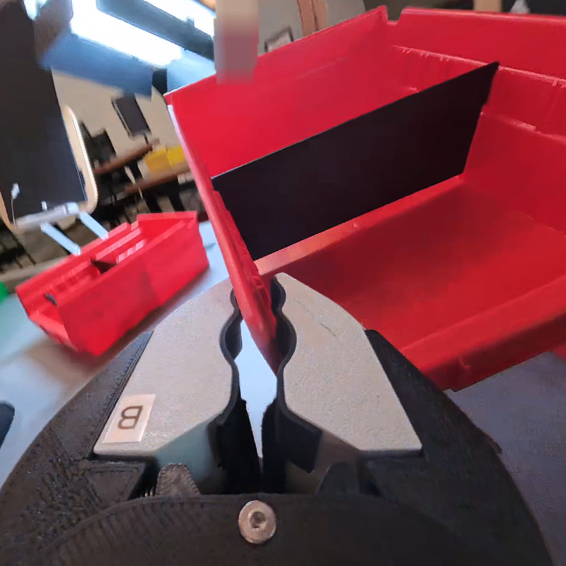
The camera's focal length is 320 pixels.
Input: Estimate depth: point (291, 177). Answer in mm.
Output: 214 millimetres
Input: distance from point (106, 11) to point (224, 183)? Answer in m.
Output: 0.459 metres
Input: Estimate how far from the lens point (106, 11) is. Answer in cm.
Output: 45.5 centimetres
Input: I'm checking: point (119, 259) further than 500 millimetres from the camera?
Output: yes
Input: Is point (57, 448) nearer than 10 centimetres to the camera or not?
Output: yes
